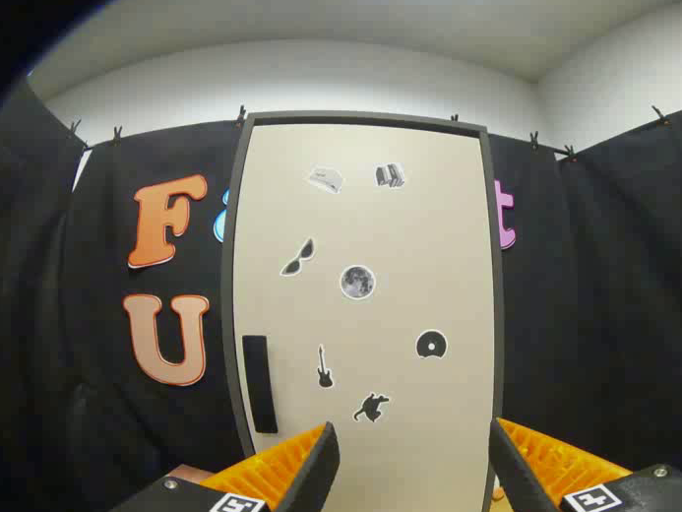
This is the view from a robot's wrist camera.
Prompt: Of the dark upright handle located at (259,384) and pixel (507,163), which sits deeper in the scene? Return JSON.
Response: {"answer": "pixel (507,163)"}

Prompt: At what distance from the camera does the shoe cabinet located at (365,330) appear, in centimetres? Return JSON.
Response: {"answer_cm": 38.2}

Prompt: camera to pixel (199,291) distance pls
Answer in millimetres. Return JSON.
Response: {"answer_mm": 866}

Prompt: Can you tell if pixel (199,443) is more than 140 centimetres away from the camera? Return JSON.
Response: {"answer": false}

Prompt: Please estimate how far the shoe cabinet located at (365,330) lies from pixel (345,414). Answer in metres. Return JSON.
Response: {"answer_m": 0.127}

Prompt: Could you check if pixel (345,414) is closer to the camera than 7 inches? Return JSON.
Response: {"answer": false}

